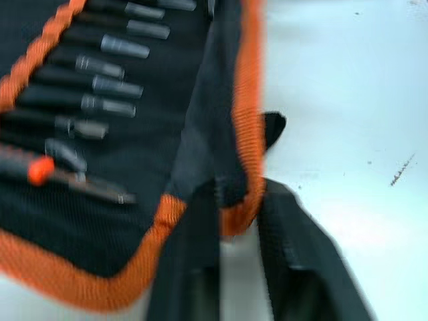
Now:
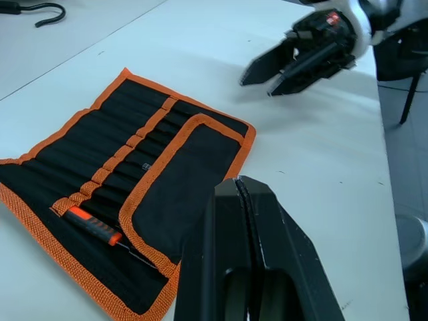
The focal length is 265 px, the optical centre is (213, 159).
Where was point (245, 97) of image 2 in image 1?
out of view
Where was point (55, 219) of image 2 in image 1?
out of view
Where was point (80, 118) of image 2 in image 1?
out of view
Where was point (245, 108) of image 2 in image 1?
out of view
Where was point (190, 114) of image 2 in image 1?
out of view
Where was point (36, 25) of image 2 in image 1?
out of view
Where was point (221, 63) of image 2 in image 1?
out of view
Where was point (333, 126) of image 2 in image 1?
out of view
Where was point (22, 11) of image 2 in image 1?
out of view
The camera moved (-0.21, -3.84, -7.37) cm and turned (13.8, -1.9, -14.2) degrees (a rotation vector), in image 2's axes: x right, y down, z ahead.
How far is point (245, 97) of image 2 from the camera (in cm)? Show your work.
Same point in image 1: out of view, so can't triangulate
Depth ≈ 30.1 cm
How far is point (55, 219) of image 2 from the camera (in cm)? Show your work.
Same point in image 1: out of view, so can't triangulate
Depth ≈ 17.6 cm
